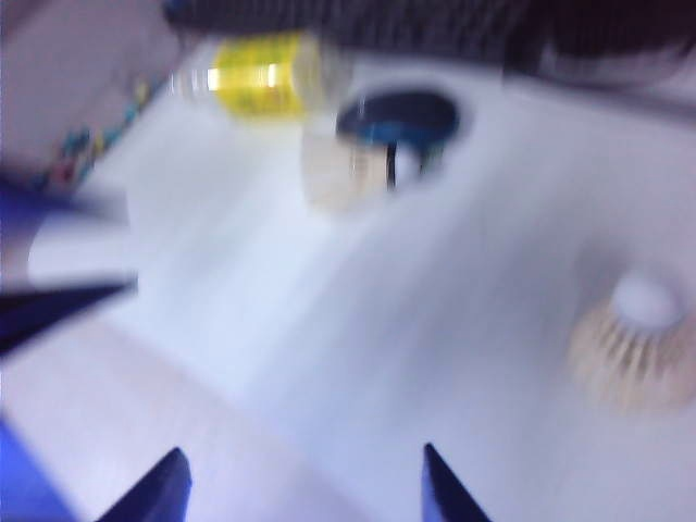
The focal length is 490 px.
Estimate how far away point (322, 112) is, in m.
0.43
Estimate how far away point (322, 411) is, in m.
0.30
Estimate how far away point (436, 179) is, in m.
0.36
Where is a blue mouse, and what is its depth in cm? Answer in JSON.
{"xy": [417, 119], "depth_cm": 35.8}
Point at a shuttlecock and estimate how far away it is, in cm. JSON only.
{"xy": [632, 353], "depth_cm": 22.8}
